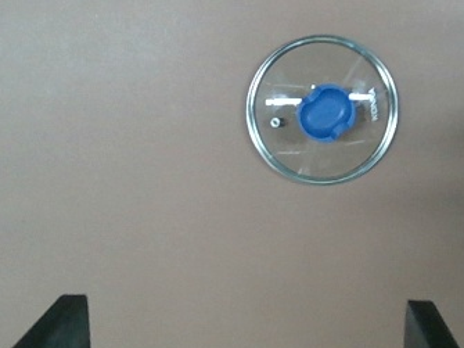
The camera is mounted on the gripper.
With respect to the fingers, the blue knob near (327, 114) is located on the right.
